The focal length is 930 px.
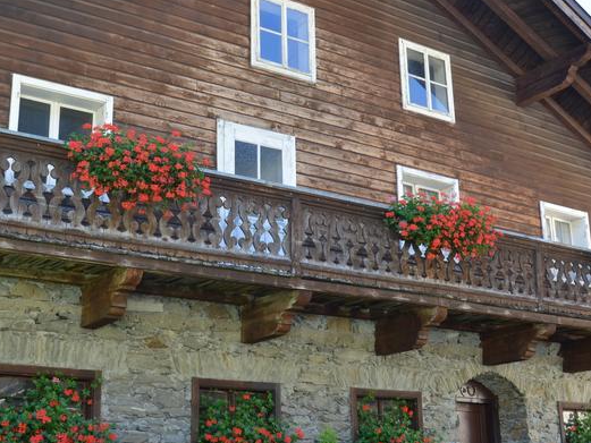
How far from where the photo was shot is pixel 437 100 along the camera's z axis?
596 inches

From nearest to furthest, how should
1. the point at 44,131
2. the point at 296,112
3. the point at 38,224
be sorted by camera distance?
the point at 38,224, the point at 44,131, the point at 296,112

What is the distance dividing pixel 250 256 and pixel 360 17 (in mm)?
5757

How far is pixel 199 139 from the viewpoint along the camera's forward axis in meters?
12.2

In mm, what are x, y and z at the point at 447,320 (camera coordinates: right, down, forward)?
(2147, 1399, 13202)

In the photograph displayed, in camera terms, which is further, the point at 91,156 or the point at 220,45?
the point at 220,45

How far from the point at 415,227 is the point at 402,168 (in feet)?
7.97

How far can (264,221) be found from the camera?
1082 centimetres

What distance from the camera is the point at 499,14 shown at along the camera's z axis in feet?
51.7

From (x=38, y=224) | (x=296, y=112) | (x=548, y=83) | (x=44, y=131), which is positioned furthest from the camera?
(x=548, y=83)

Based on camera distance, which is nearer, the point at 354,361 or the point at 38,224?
the point at 38,224

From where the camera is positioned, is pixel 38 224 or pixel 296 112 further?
pixel 296 112

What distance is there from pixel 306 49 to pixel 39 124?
4.51 meters

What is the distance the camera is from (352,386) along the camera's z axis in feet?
40.9

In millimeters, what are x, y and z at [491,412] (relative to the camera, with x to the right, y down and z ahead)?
(3063, 3000, 14578)

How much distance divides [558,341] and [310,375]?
16.0 ft

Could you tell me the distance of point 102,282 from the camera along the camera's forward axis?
10127mm

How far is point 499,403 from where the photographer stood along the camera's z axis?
573 inches

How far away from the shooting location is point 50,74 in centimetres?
1123

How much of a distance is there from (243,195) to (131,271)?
5.76ft

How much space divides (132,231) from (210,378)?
2.44 meters

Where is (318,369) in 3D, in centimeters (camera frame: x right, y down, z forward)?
(30, 196, 1224)

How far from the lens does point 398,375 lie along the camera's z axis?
42.4 feet
